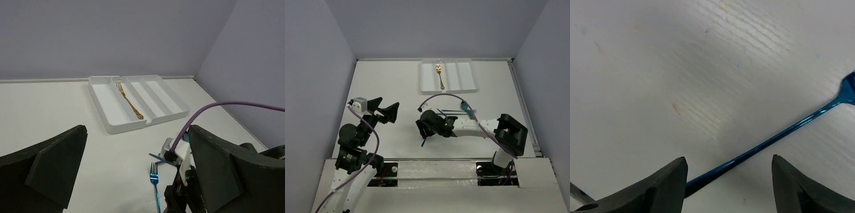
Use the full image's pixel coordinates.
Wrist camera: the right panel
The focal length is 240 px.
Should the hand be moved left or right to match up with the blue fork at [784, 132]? Right
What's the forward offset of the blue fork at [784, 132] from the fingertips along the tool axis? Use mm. 35 mm
